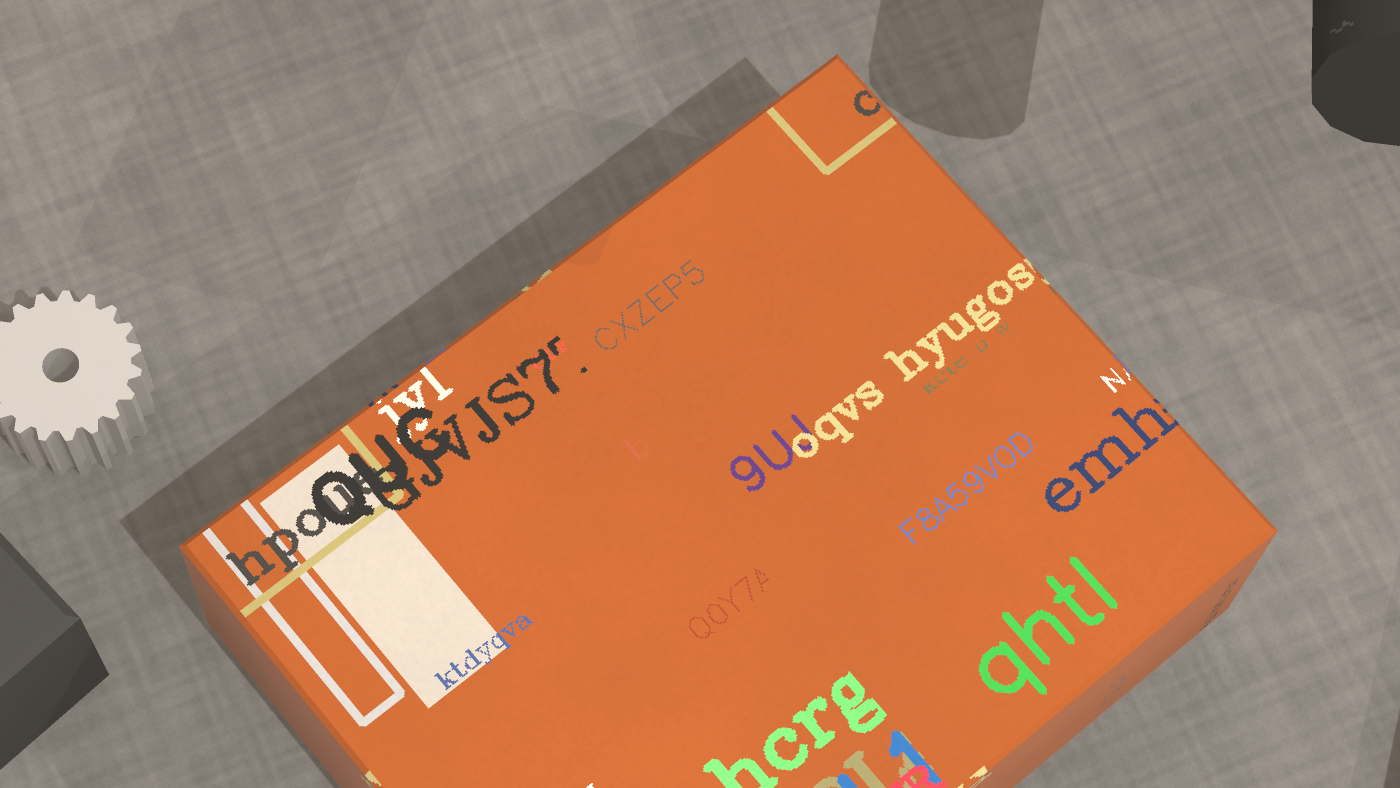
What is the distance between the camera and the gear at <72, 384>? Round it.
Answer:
48 cm
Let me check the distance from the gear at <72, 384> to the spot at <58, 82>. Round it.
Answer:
6 cm
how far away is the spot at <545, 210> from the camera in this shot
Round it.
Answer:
51 cm
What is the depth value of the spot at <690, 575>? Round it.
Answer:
45 cm
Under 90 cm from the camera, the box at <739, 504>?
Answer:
yes
